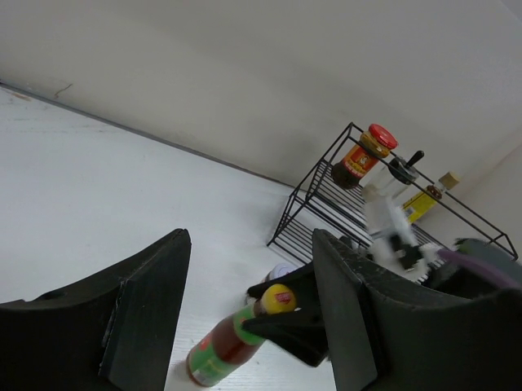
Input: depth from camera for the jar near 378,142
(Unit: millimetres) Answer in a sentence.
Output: The depth of the jar near 378,142 is 599 mm.
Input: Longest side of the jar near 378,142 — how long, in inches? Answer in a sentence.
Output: The estimate for the length of the jar near 378,142 is 5.6 in.
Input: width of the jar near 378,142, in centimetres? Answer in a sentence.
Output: The real-world width of the jar near 378,142 is close to 5.5 cm.
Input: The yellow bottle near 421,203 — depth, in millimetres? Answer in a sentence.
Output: Measured from the camera, the yellow bottle near 421,203 is 651 mm away.
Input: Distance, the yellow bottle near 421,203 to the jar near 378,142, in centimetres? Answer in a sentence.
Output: The straight-line distance between the yellow bottle near 421,203 and the jar near 378,142 is 16.7 cm.
